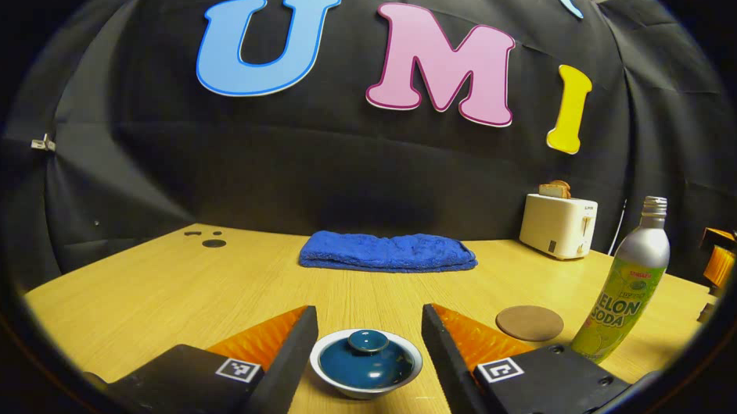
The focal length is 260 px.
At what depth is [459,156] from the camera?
0.568m

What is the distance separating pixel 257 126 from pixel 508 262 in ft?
2.071

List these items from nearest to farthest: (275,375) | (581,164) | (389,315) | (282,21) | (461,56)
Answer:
1. (275,375)
2. (389,315)
3. (282,21)
4. (461,56)
5. (581,164)

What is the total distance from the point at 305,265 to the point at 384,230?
0.256 meters

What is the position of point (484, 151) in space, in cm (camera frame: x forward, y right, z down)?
(56.9, 28.8, -15.6)

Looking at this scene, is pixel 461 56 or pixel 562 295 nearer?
pixel 562 295

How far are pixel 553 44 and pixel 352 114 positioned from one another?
2.316ft

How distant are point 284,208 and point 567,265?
0.671 meters

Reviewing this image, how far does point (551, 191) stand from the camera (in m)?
0.576

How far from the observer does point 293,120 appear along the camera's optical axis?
0.500m

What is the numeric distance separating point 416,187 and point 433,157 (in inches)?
3.58

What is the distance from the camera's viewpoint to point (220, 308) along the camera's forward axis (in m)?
0.235

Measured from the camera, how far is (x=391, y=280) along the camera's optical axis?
38.5cm

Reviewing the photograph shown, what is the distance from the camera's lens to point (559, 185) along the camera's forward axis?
561mm

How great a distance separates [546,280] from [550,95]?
22.94 inches

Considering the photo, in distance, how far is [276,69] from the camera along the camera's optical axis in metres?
0.444

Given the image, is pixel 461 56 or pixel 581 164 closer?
pixel 461 56

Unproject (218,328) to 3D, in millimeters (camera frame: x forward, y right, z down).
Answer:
(196, -154, 143)

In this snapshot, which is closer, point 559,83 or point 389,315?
point 389,315

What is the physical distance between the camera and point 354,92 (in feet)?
1.615

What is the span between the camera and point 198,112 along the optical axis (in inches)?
17.74

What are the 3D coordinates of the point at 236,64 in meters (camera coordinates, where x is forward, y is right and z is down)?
(0.418, -0.297, -0.353)

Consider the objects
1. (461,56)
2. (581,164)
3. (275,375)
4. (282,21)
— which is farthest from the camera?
(581,164)
